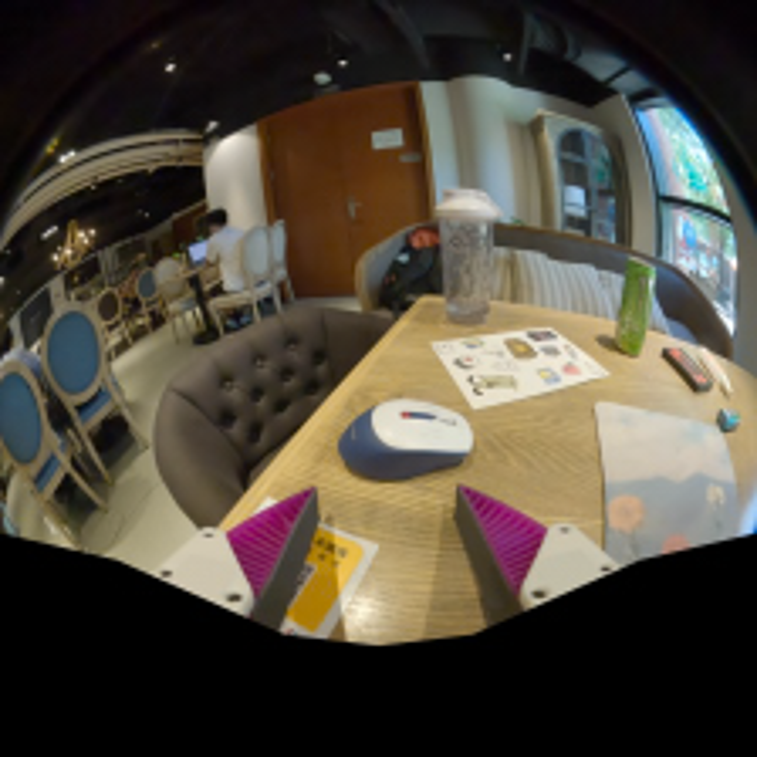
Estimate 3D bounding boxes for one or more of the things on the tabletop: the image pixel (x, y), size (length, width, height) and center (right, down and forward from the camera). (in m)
1. blue and white computer mouse: [397, 437], [0.108, 0.055, 0.036], [0.021, 0.051, 0.239] m

